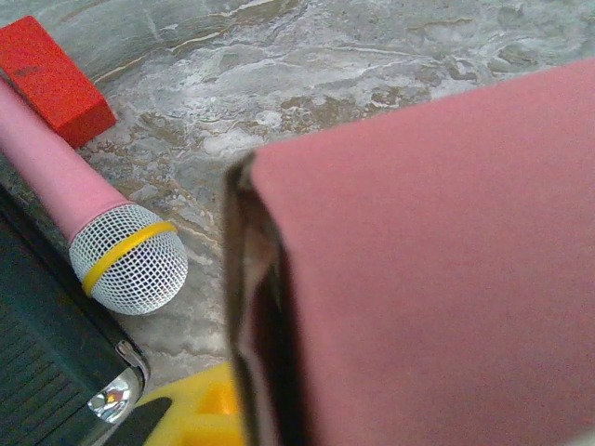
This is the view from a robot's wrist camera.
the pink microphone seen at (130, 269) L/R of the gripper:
left
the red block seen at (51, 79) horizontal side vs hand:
left
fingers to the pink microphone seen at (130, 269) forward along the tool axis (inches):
3
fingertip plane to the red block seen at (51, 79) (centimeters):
13
